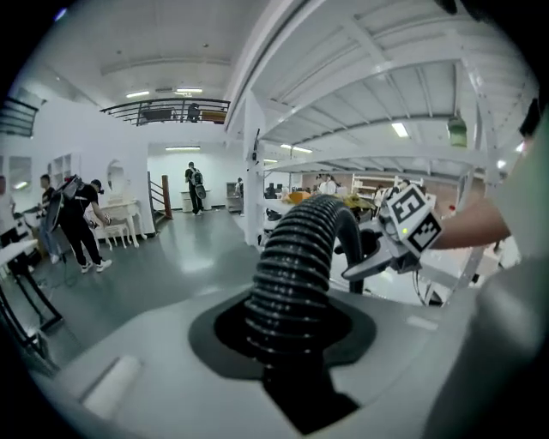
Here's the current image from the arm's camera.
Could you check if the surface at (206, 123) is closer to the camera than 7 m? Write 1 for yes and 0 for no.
1
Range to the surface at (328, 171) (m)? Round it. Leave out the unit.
1.4
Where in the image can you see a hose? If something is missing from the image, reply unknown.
(296, 275)
